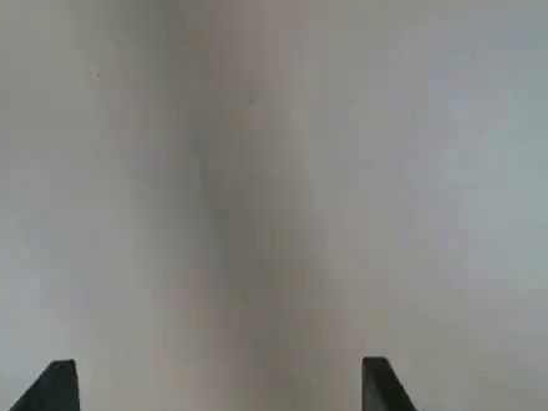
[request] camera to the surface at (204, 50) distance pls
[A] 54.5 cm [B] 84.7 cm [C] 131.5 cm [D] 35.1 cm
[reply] [A] 54.5 cm
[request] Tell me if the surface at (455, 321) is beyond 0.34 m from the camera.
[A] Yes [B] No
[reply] [A] Yes
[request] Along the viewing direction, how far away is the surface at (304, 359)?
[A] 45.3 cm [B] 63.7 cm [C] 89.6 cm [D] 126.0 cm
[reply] [B] 63.7 cm
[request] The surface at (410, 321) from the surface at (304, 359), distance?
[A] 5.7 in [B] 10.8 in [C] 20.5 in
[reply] [A] 5.7 in
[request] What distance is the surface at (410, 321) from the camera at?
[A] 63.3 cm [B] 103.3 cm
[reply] [A] 63.3 cm
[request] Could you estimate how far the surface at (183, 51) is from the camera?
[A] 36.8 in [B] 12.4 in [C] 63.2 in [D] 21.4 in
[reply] [D] 21.4 in
